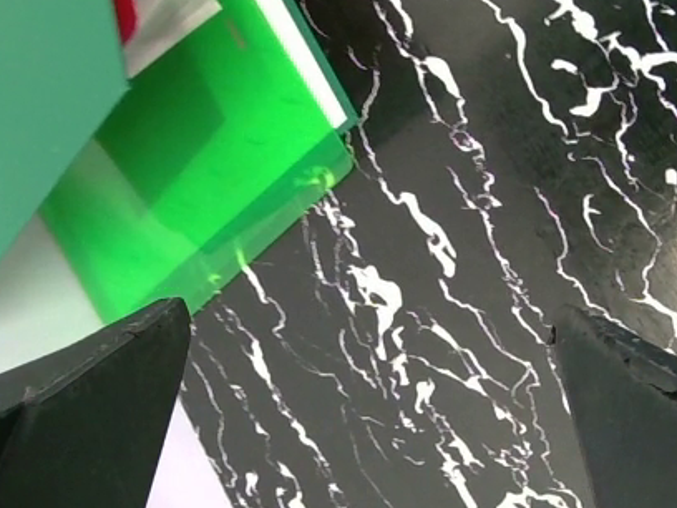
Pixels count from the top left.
By my estimate, point x=430, y=397 is 37.3 cm from the camera.
The z-distance from the camera to point x=151, y=63 is 46.0 cm.
The distance between the lens and point x=574, y=341 is 13.3 cm.
From the viewpoint, point x=500, y=53 is farther than point x=654, y=361 by approximately 20.3 cm.
In this image, the depth of point x=327, y=392 is roughly 42.6 cm.
In camera coordinates, point x=259, y=440 has a depth of 48.2 cm.
